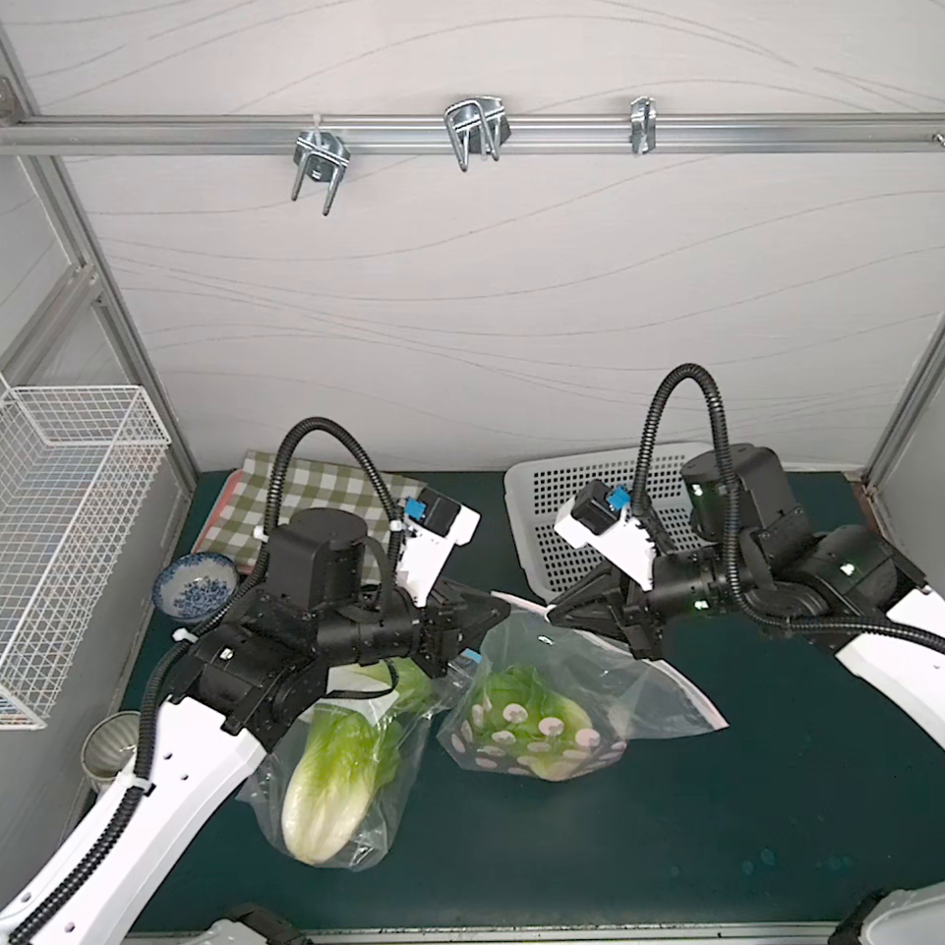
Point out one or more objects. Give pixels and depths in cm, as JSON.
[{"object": "aluminium top rail", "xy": [521, 130], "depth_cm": 79.3}, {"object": "blue white porcelain bowl", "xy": [199, 593], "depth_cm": 106.7}]
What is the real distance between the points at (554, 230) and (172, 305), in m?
0.538
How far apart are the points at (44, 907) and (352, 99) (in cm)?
80.6
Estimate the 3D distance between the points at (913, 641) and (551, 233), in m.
0.699
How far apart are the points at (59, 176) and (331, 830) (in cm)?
83.1
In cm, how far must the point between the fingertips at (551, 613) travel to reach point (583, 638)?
3.7
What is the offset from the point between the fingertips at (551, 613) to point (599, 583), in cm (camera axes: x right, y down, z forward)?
3.7, -3.0, -5.4
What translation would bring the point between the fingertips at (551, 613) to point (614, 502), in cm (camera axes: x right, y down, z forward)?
4.2, -9.5, -10.0
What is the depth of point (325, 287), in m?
0.995
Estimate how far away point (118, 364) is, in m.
1.043
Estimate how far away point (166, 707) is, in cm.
47.2
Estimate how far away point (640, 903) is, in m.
0.809
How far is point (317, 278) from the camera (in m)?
0.985
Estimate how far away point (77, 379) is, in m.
0.958
